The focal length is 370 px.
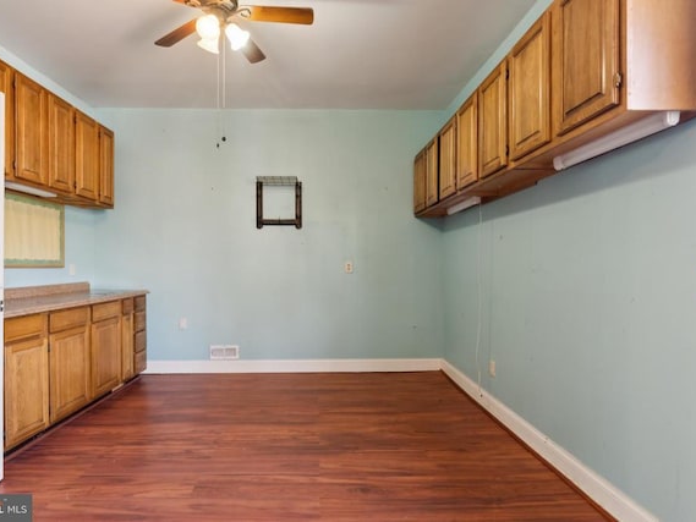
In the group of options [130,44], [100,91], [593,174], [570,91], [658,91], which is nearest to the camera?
[658,91]

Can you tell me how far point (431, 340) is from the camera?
4.17 m

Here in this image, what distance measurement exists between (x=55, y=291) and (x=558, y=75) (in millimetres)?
4104

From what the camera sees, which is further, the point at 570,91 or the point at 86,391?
the point at 86,391

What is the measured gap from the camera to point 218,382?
3711 millimetres

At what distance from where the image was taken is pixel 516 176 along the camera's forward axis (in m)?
2.35

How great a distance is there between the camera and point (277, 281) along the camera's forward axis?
13.4 ft

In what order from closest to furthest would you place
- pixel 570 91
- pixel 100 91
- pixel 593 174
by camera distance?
pixel 570 91, pixel 593 174, pixel 100 91

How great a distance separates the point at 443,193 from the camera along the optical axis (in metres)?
3.20

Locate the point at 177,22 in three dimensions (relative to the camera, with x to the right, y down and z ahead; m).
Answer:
(-1.17, -1.64, 2.52)

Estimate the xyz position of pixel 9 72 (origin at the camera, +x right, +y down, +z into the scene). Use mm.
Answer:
(-2289, -1271, 2448)

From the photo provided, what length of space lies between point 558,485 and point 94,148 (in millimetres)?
4464

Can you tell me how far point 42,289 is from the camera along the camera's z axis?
3153 mm

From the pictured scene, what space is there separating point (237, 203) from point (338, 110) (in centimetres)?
150

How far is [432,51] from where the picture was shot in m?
2.93

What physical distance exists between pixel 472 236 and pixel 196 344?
305cm

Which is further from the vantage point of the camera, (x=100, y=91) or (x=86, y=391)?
(x=100, y=91)

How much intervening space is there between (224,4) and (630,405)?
9.31ft

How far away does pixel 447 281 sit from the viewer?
13.2 feet

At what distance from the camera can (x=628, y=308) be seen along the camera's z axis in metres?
1.70

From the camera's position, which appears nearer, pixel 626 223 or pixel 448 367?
pixel 626 223

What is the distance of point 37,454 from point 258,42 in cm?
317

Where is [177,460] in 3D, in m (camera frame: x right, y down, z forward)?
(-1.05, 1.23, 2.26)
